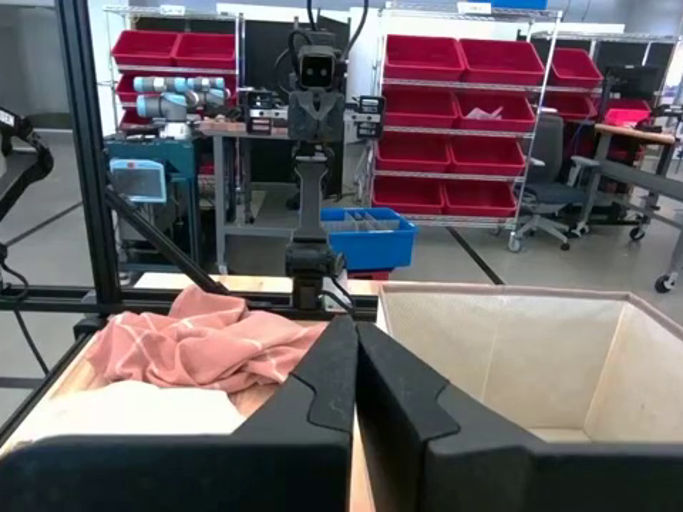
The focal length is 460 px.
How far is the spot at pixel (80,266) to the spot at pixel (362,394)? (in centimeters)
Around 323.8 cm
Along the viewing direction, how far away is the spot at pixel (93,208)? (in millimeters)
Around 732 mm
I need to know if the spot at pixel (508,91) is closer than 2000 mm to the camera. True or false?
False
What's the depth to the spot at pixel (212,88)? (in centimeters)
Around 329.0 cm
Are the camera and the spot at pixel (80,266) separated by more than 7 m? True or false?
False
